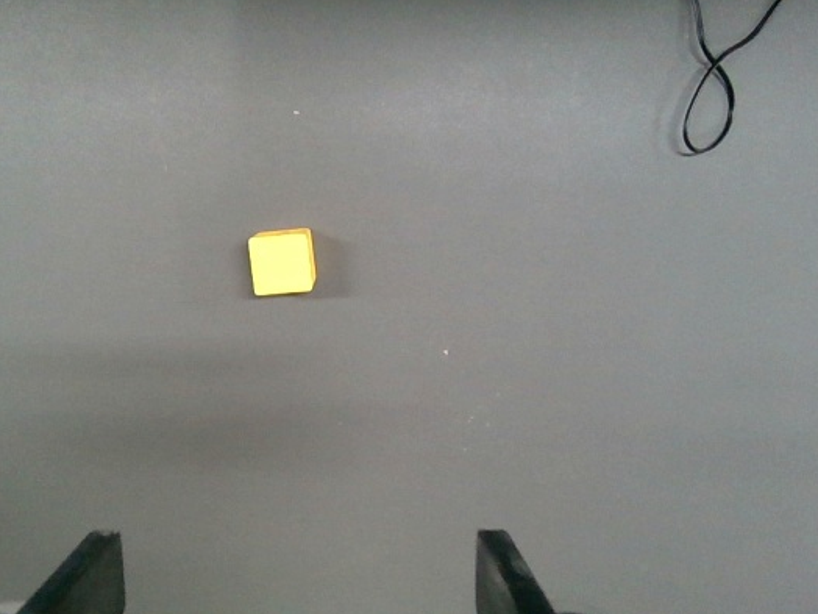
How wide is the smooth yellow block where the fingers would close on it? A rough figure will do. Don't use digits.
Five centimetres.
Give the depth of the smooth yellow block relative to the camera. A rough figure will do. Don't use digits.
Fifty-one centimetres.
